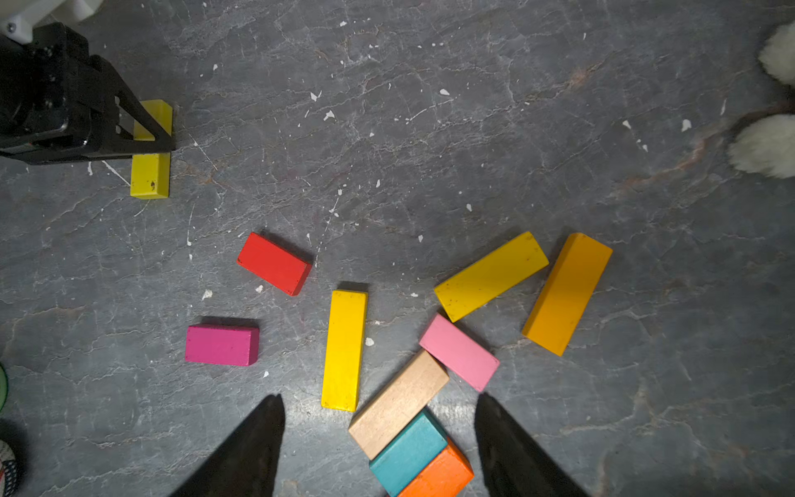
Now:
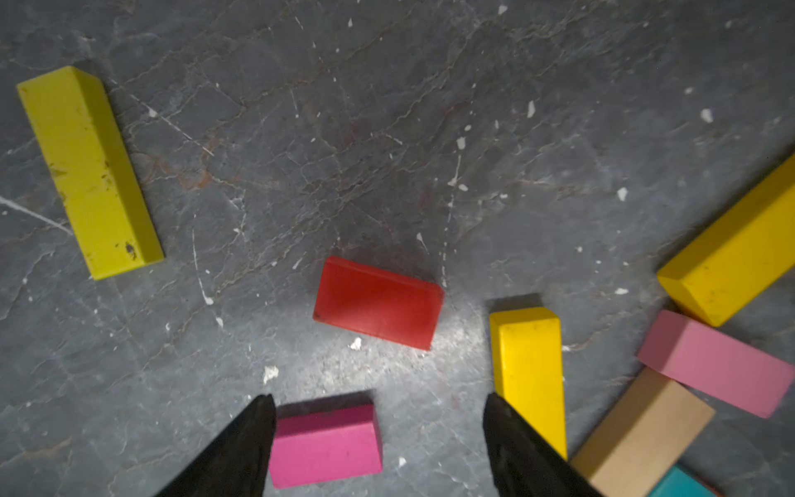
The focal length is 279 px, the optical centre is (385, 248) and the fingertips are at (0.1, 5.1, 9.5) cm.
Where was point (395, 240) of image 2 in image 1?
[295, 234]
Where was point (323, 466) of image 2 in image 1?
[216, 353]
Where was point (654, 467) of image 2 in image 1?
[409, 410]
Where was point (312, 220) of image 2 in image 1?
[255, 213]
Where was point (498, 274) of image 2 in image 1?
[346, 267]
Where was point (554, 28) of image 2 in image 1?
[395, 148]
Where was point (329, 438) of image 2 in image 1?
[223, 335]
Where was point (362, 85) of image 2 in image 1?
[297, 153]
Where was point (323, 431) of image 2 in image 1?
[222, 330]
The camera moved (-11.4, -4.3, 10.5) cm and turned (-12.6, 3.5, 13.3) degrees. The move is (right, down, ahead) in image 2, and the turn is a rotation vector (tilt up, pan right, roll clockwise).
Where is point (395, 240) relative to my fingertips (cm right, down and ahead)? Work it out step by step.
In image 1: (295, 234)
Lens distortion: small
Corrected for the turn = (295, 234) rotated by (12.6, -3.5, -13.3) degrees = (265, 195)
Shift in x = 265 - 395 = -130 px
Pixels from centre = 265 - 385 = -120 px
Depth = (focal length × move right - pixels from centre × move ahead) / shift = (279 × (-11.4) - (-120) × 10.5) / (-130) = (-3180.6 - (-1260)) / (-130) = -1920.6 / (-130) = 14.8 cm
Right of the camera = (x - centre x) × depth / focal length = (395 - 385) × 14.8 / 279 = 0.5 cm
Down from the camera = (y - centre y) × depth / focal length = (240 - 248) × 14.8 / 279 = -0.4 cm
Offset = (right, down, depth) - fingertips = (0.5, -0.4, 14.8) - (0.1, 5.1, 9.5) = (0.4, -5.5, 5.3) cm
Is that point where the fingertips would close? no
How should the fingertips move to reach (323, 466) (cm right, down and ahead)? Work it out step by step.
In image 1: (216, 353)
Lens distortion: small
Corrected for the turn = (216, 353) rotated by (12.6, -3.5, -13.3) degrees = (226, 326)
Shift in y = 326 - 466 = -140 px
Pixels from centre = 326 - 248 = 78 px
Depth = (focal length × move down - pixels from centre × move ahead) / shift = (279 × (-4.3) - 78 × 10.5) / (-140) = (-1199.7 - 819) / (-140) = -2018.7 / (-140) = 14.4 cm
Right of the camera ≈ -3.2 cm
Down from the camera ≈ 10.5 cm
Offset = (right, down, depth) - fingertips = (-3.2, 10.5, 14.4) - (0.1, 5.1, 9.5) = (-3.3, 5.4, 4.9) cm
Is that point where the fingertips would close? no
